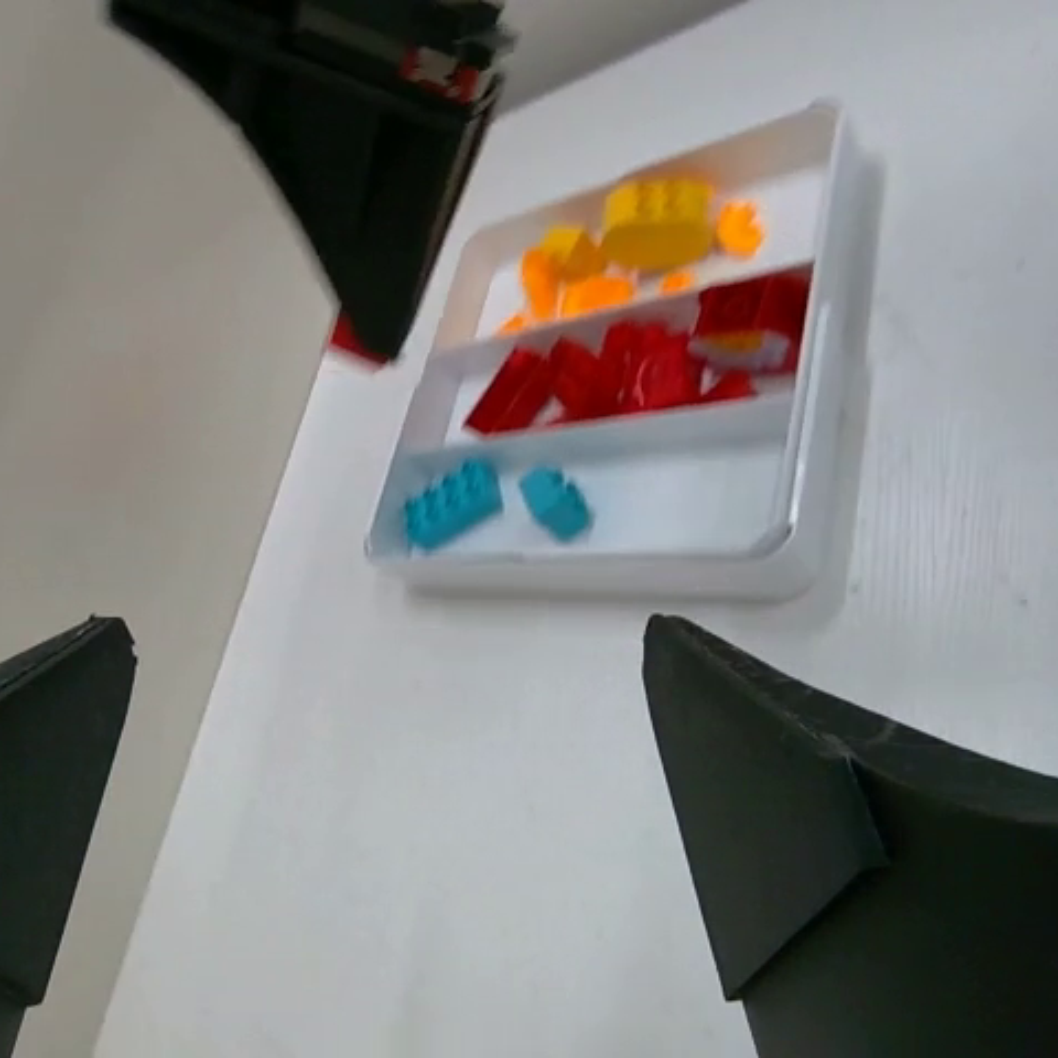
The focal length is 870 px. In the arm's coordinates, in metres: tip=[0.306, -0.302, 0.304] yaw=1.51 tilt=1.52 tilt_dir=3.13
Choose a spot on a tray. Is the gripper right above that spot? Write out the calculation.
Tray: at (708, 497)
Spot straight below the gripper: (882, 907)
Error right in the picture ≈ -0.021 m
Error up in the picture ≈ 0.200 m
Picture right, in the arm's axes = (cos(yaw), sin(yaw)) = (cos(1.51), sin(1.51)) = (0.061, 0.998)
Picture up, in the arm's axes = (-sin(yaw), cos(yaw)) = (-0.998, 0.061)
Move = error right × picture right + error up × picture up = -0.021 × (0.061, 0.998) + 0.200 × (-0.998, 0.061) = (-0.201, -0.009) m
Target = tip + move = (0.306, -0.302) + (-0.201, -0.009) = (0.105, -0.311) m
Length of the move = √((-0.201)² + (-0.009)²) = 0.201 m
Lined up (within 0.02 m)? 0.201 ≥ 0.02, so no
